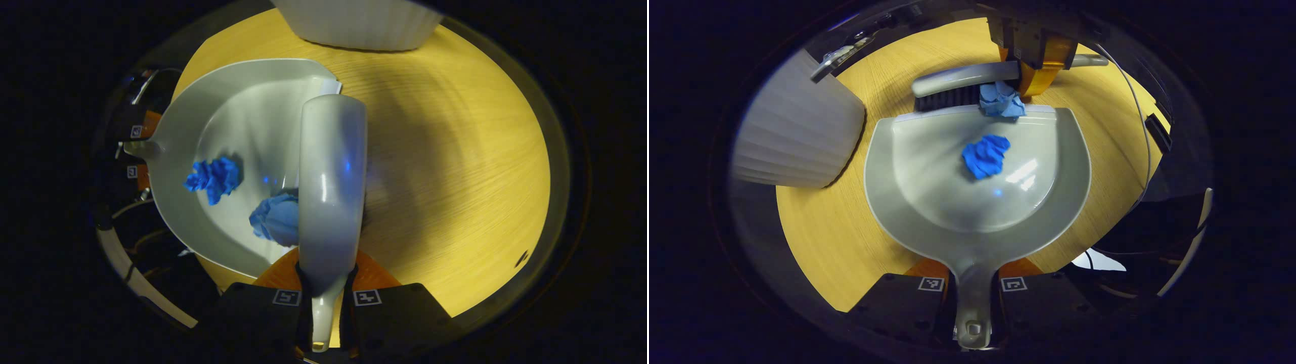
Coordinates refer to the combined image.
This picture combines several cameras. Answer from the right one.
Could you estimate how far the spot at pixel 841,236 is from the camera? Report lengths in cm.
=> 19.0
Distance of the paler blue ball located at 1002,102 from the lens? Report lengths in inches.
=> 5.2
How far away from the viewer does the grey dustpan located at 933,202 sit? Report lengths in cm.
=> 15.4
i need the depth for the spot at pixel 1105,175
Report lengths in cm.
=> 14.8
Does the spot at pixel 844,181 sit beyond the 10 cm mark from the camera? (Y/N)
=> Y
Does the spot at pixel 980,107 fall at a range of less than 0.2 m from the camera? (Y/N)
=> Y
